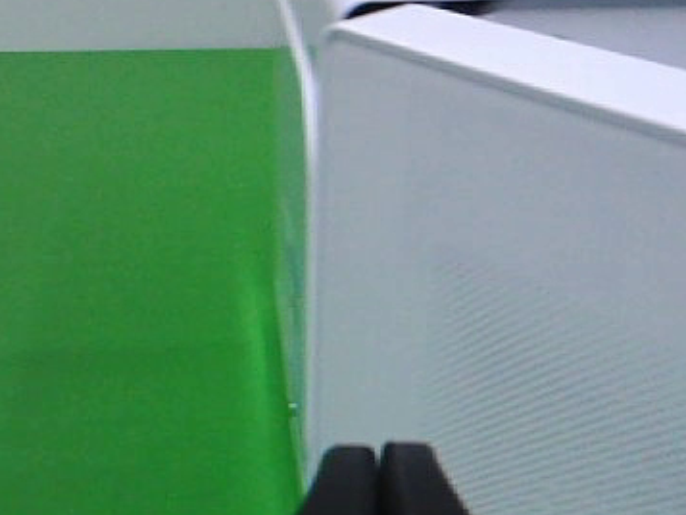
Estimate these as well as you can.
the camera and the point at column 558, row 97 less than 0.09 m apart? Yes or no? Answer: no
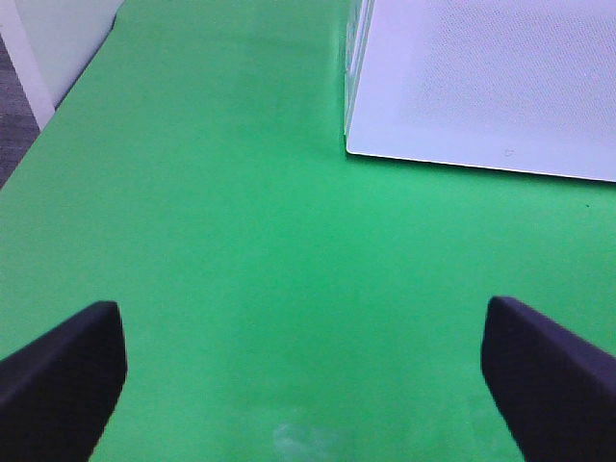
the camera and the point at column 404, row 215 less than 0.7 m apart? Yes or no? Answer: yes
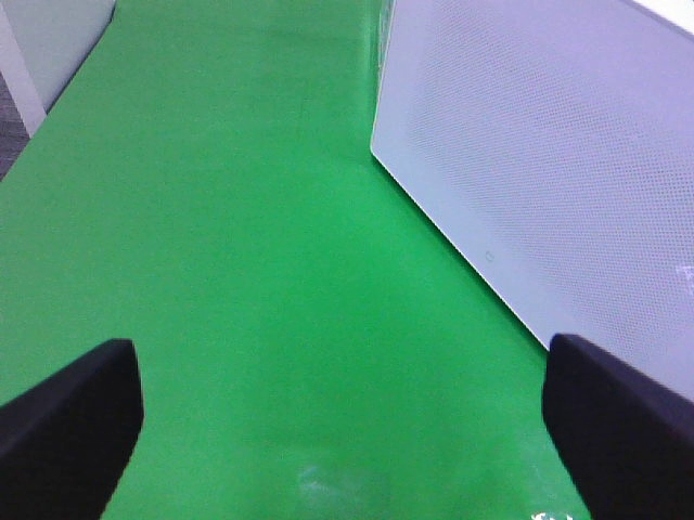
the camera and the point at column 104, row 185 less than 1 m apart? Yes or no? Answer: yes
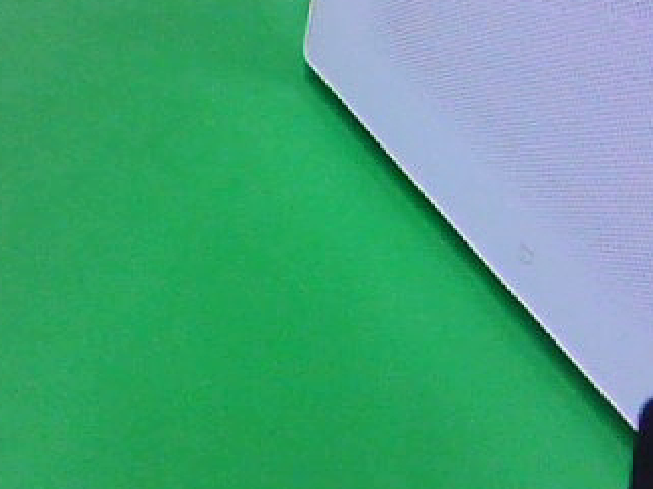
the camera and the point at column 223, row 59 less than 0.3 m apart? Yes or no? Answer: no
